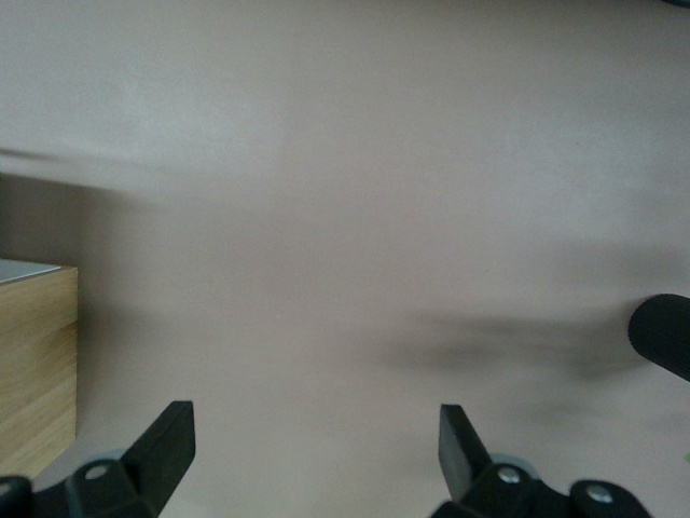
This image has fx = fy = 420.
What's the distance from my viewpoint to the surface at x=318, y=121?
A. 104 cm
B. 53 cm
B
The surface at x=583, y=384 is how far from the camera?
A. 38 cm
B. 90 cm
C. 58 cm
C
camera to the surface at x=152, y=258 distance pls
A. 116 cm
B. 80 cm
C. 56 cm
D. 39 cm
C
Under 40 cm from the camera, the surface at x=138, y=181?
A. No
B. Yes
A
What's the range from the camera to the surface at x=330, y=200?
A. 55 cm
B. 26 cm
A
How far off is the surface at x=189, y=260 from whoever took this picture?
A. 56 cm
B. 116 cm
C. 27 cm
A
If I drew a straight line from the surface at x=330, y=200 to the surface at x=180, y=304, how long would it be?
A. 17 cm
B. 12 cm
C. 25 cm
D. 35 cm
C
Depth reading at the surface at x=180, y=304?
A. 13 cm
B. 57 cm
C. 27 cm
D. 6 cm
B
